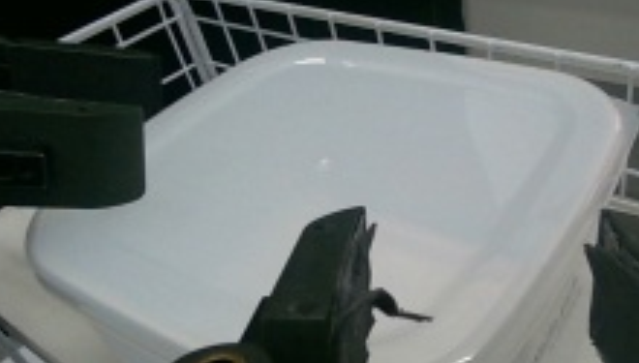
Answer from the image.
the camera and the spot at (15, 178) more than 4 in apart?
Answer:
Yes
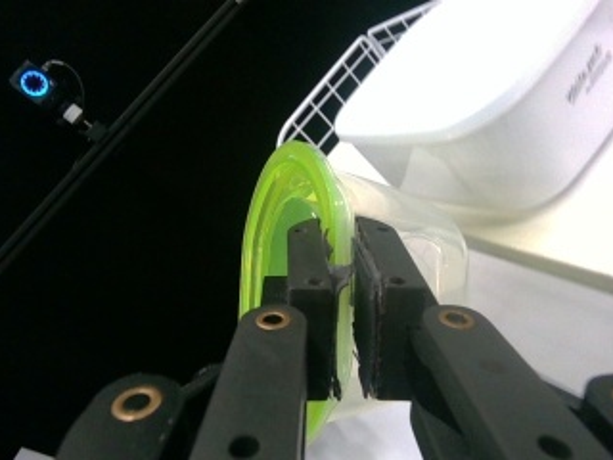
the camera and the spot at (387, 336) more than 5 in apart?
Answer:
No
